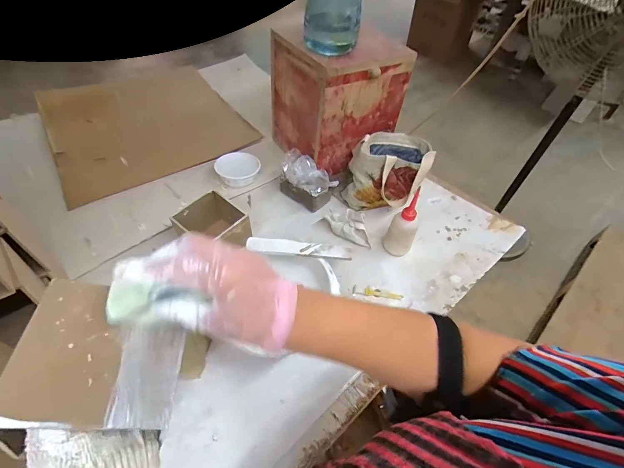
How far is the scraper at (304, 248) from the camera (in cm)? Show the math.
Endpoints: (245, 244), (351, 253)
Real span ≈ 20.3 cm
Apparent span = √((351 − 245)² + (253 − 244)²) = 106 px
Focal length ≈ 320 px
Distance from the camera = focal length × real span ÷ apparent span = 320 × 20.3 ÷ 106 = 61.3 cm
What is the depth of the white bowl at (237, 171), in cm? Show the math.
Endpoints: (213, 167), (261, 167)
Real span ≈ 12.3 cm
Apparent span = 261 − 213 = 48 px
Distance from the camera = focal length × real span ÷ apparent span = 320 × 12.3 ÷ 48 = 82.0 cm
